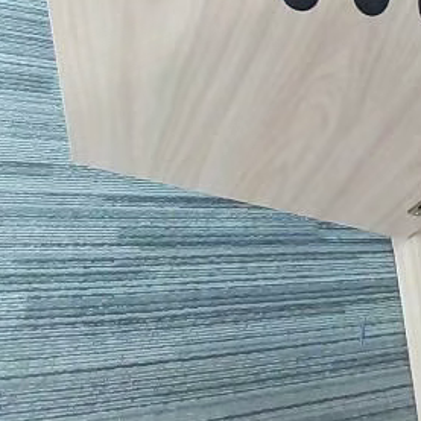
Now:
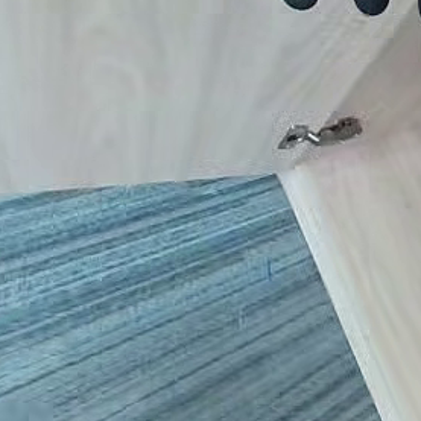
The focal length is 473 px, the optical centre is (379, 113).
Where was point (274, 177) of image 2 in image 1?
[389, 241]
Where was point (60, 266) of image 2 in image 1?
[200, 265]
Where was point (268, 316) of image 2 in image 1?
[353, 379]
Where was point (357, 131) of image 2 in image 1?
out of view
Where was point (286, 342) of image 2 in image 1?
[363, 413]
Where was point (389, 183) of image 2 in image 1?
out of view
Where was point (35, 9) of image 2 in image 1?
[291, 50]
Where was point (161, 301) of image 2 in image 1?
[267, 327]
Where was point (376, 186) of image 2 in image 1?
out of view
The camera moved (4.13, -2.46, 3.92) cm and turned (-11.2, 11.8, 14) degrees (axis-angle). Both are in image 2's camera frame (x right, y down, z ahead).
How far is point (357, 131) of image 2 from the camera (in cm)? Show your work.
In image 1: out of view, so can't triangulate
Depth by eye ≈ 52.4 cm
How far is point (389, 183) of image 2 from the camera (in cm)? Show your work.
In image 1: out of view, so can't triangulate
Depth by eye ≈ 61.9 cm
